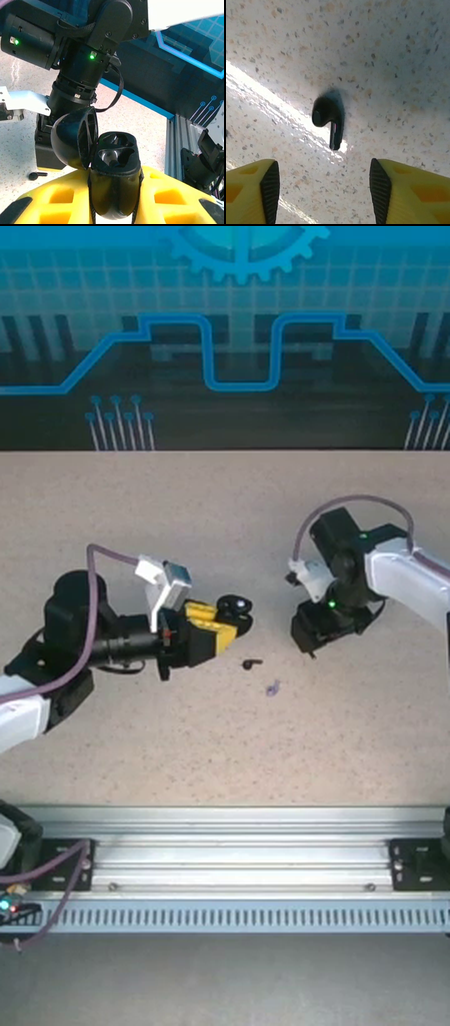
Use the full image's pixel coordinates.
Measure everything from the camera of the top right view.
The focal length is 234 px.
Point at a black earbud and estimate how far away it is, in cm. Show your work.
Location: (329, 114)
Edge pixels: (315, 100), (341, 139)
Size in the image = √((341 − 315)² + (139 − 100)²) = 47 px
True size ≈ 2.6 cm
Depth = focal length × true size / size in the image = 234 × 2.6 / 47 = 12.9 cm
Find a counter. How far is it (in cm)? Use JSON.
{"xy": [415, 27], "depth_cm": 10.7}
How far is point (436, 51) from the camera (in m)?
0.11
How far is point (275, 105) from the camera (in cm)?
13.5
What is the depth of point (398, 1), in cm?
10.5
